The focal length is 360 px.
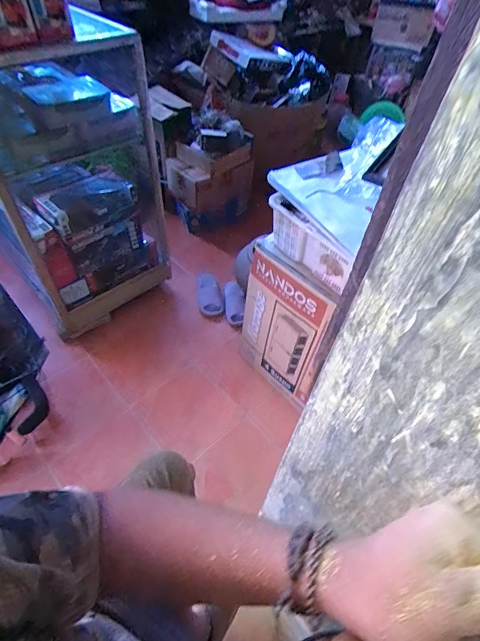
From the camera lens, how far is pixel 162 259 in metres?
1.62

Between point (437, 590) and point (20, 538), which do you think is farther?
point (20, 538)

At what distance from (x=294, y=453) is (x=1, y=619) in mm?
259

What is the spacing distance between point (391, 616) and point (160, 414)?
1.30 m

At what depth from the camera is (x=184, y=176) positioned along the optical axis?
1952 millimetres

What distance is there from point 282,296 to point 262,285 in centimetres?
8.3

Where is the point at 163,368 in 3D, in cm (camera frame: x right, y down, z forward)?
(-32.2, 20.2, 151.6)

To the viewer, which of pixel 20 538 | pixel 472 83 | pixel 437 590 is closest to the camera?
pixel 472 83

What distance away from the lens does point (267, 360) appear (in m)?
1.31

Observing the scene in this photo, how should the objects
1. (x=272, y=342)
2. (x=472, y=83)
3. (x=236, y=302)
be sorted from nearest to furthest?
1. (x=472, y=83)
2. (x=272, y=342)
3. (x=236, y=302)

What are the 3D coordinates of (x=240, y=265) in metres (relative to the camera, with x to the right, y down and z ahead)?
(0.001, -0.258, 1.708)

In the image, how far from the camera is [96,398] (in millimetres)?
1408

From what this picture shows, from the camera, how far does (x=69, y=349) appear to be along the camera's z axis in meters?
1.53

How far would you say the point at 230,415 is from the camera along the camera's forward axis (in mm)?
1335

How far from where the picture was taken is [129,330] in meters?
1.57

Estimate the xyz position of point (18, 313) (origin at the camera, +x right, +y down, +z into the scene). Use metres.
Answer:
(-0.971, -0.029, 1.580)

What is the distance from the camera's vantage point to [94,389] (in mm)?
1448

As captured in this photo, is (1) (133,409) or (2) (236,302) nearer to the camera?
(1) (133,409)

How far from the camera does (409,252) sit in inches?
6.71

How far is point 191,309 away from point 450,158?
149.8 centimetres

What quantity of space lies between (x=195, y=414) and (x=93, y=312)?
0.60 metres

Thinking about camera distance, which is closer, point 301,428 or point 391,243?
point 391,243

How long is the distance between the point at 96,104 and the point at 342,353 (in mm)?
1252
